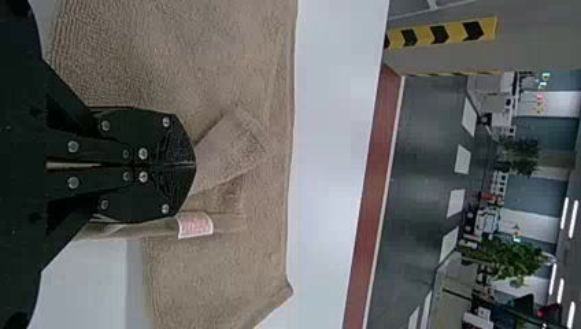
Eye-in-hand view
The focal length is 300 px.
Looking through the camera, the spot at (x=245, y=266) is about 30.4 centimeters away.
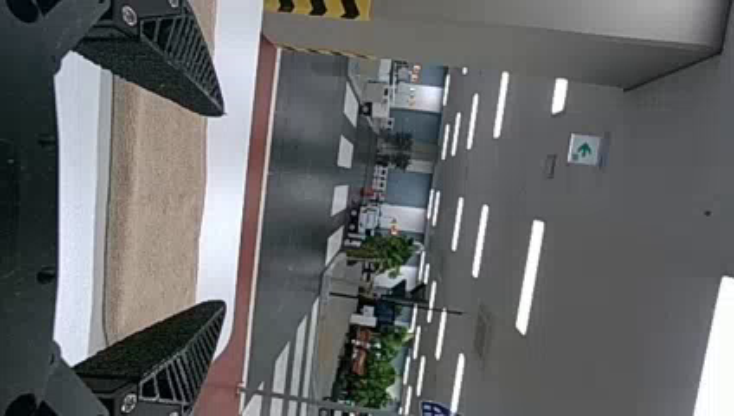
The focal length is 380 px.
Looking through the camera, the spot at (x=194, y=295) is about 54.0 centimeters away.
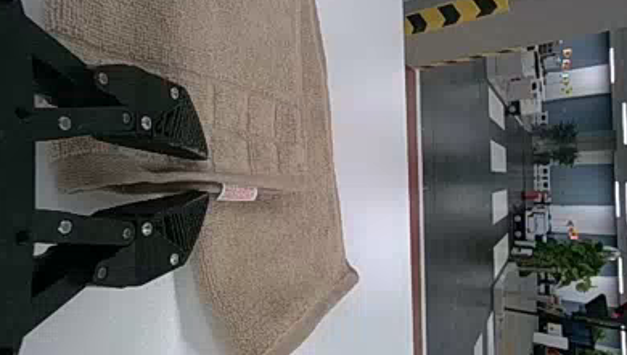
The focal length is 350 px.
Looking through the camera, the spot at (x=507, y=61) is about 601.3 centimeters away.
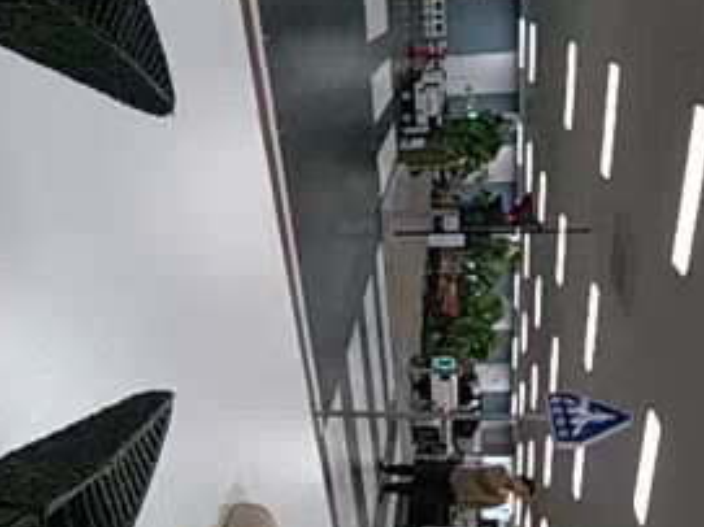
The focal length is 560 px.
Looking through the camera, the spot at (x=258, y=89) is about 296.5 centimeters away.
